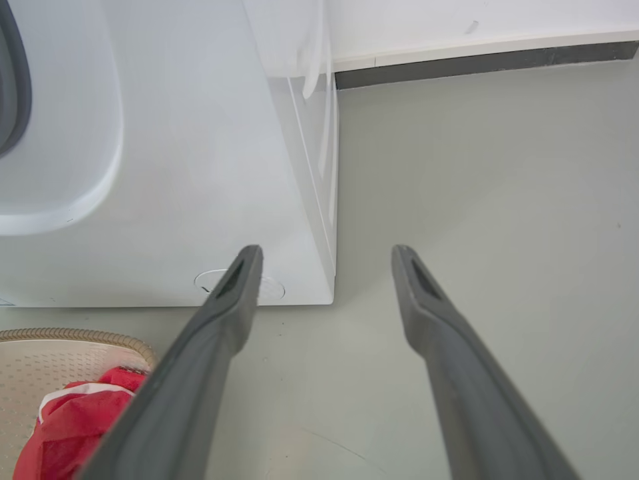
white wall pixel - <462, 21>
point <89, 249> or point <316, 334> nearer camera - Point <89, 249>.
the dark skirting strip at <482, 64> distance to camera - 74 centimeters.
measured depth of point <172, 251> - 35 centimeters.
